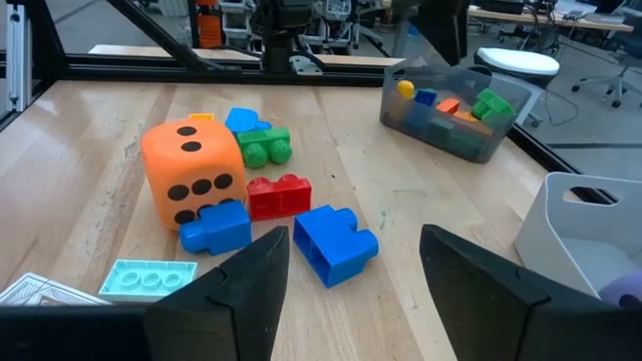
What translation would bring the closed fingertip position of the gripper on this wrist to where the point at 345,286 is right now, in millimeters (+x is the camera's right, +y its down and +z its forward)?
(9, 72, 172)

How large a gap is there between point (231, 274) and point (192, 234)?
8.87 inches

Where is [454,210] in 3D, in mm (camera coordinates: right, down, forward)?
(154, 33, 376)

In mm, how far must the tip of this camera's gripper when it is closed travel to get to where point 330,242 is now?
171

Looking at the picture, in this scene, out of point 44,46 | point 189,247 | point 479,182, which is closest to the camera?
point 189,247

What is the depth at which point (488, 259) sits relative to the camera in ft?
0.252

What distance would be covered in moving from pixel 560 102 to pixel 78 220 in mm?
3861

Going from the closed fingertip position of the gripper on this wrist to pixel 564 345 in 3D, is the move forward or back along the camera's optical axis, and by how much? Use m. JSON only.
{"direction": "back", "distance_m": 0.060}

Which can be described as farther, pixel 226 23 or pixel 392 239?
pixel 226 23

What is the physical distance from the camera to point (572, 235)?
0.348m

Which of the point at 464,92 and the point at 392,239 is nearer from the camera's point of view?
the point at 392,239

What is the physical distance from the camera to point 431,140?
480 mm

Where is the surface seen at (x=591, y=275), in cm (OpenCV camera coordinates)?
(26.5, 9.2, 31.6)

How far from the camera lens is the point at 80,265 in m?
0.268

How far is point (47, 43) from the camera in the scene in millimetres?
488

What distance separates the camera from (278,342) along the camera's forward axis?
237mm

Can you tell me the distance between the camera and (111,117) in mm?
454

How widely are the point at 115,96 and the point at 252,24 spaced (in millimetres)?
251

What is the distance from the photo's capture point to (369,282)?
286mm

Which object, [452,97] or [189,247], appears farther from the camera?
[452,97]

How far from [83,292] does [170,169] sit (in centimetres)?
10.6

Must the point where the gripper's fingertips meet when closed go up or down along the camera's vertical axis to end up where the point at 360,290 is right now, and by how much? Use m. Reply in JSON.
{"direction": "down", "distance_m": 0.075}

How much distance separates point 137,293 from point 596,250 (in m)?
0.444

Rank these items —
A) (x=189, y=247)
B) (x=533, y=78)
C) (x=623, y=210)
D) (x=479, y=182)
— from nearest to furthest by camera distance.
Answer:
1. (x=189, y=247)
2. (x=623, y=210)
3. (x=479, y=182)
4. (x=533, y=78)

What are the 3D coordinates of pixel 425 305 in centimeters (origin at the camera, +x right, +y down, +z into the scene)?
(8.8, 10.5, 27.4)

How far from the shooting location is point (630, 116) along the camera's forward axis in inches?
117.11

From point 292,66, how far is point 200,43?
2153 mm
